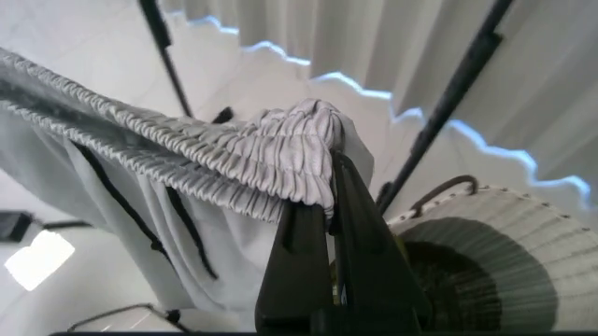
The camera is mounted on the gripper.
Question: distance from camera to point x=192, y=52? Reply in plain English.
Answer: The estimated depth of point x=192, y=52 from the camera is 59.3 inches.

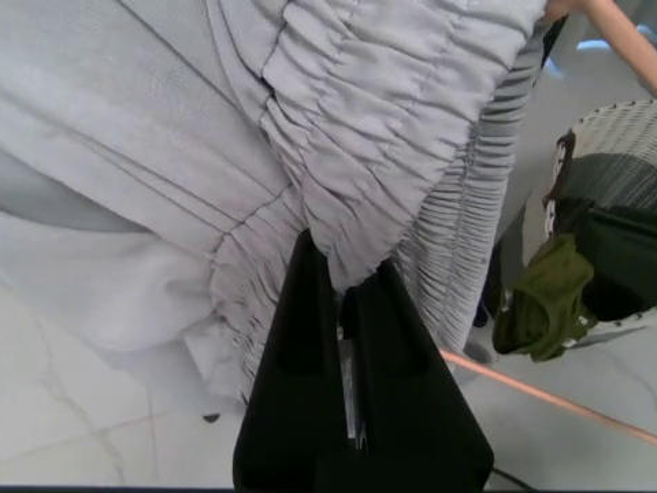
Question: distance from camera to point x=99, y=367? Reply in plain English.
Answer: The estimated depth of point x=99, y=367 from the camera is 44.6 inches.

